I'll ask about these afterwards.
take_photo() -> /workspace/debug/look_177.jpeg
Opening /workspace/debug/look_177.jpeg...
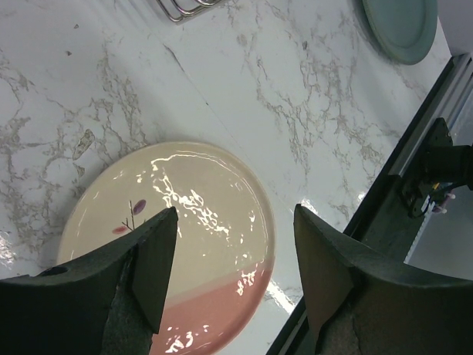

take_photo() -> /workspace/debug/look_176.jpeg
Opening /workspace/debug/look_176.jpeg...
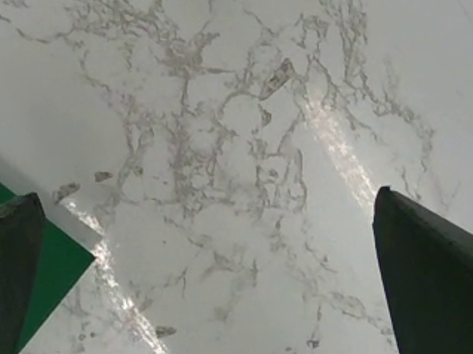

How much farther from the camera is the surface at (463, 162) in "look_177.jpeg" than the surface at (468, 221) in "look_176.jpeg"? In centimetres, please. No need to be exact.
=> 13
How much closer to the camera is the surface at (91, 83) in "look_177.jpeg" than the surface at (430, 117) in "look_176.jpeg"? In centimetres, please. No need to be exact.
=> 9
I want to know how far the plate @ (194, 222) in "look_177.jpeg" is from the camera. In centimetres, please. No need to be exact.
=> 29
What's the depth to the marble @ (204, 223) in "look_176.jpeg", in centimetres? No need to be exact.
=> 31
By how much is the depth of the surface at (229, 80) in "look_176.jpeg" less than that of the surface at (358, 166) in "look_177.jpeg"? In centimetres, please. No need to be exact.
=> 13
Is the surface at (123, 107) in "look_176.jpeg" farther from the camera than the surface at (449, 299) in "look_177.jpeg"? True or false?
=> true
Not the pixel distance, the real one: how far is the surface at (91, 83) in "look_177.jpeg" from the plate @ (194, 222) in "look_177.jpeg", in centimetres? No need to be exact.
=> 15
